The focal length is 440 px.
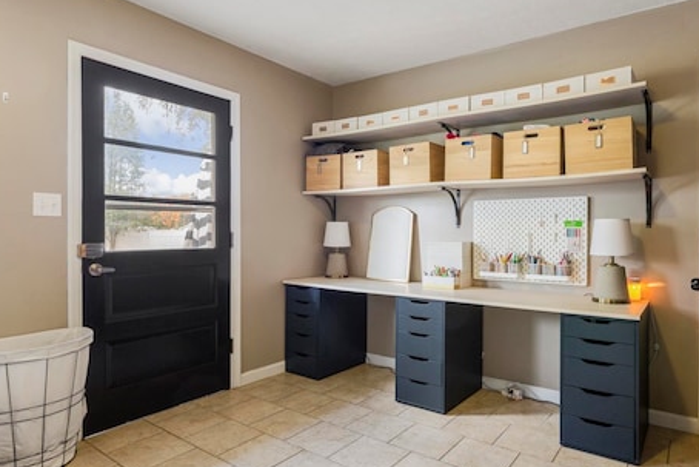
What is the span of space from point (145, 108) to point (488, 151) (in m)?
2.21

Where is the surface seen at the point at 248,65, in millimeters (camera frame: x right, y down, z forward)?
(-756, -1284, 3488)

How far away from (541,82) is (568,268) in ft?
4.25

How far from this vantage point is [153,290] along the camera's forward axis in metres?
2.94

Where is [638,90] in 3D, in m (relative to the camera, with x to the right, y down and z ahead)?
(1.64, -0.81, 2.39)

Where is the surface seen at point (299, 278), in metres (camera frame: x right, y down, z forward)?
(-0.41, 0.38, 3.87)

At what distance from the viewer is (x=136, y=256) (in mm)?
2848

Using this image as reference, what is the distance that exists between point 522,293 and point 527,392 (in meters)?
0.74

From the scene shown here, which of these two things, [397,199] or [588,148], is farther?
[397,199]

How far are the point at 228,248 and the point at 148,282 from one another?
2.04ft

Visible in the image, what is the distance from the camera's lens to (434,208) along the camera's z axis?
3544 millimetres

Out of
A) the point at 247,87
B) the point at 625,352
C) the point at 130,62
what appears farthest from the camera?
the point at 247,87

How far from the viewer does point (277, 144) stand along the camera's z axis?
3.70 m

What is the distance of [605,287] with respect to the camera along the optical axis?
96.0 inches

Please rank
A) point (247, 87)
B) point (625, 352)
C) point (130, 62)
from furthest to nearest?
point (247, 87) > point (130, 62) > point (625, 352)

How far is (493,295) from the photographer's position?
2.85 meters

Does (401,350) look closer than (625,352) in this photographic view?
No

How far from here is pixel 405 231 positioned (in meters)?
3.69

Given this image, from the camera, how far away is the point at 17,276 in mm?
2414

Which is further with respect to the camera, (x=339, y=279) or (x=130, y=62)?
(x=339, y=279)

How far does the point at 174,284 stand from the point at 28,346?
0.83 metres

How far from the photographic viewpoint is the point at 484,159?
9.42 feet

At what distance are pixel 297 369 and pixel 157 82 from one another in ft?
7.59
